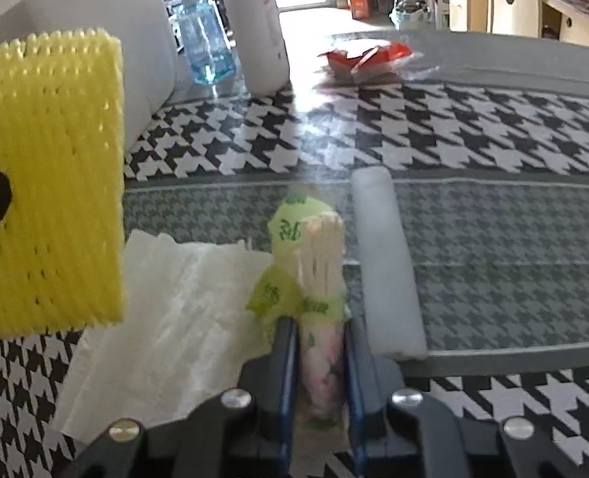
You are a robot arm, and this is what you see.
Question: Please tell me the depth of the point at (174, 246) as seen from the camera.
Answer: It's roughly 7.8 inches from the lens.

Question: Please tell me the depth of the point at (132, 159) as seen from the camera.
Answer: It's roughly 10.8 inches from the lens.

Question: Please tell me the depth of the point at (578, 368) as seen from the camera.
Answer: It's roughly 4.3 inches from the lens.

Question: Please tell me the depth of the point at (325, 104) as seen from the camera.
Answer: It's roughly 10.8 inches from the lens.

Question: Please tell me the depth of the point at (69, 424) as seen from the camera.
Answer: It's roughly 5.3 inches from the lens.

